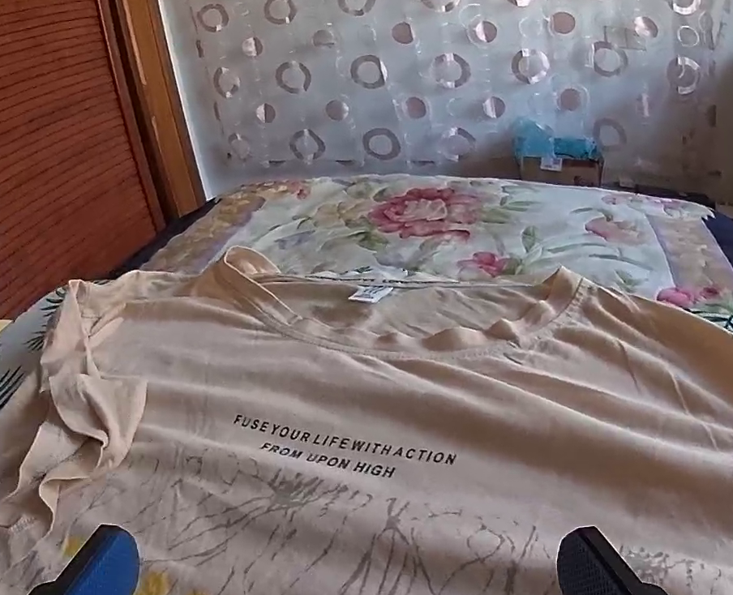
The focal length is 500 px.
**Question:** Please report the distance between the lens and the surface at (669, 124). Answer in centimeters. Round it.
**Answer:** 156

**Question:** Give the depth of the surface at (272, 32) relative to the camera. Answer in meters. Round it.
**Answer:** 1.81

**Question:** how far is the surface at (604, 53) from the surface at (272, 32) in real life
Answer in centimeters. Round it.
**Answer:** 126

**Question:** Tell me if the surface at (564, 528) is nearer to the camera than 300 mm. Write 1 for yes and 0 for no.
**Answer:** 1

